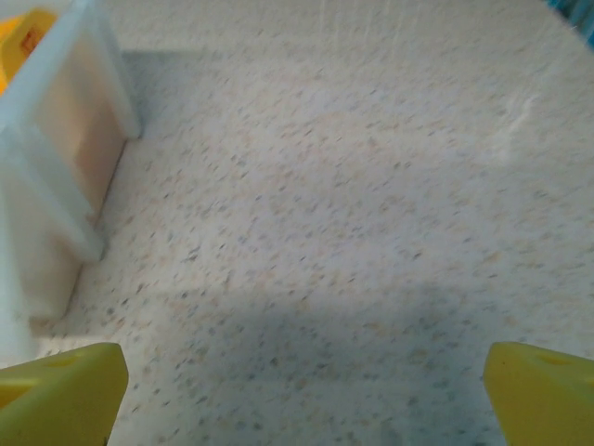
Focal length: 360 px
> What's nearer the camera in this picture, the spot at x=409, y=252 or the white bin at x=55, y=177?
the white bin at x=55, y=177
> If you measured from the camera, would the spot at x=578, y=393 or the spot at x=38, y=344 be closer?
the spot at x=578, y=393
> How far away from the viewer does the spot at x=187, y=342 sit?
approximately 15.5 centimeters
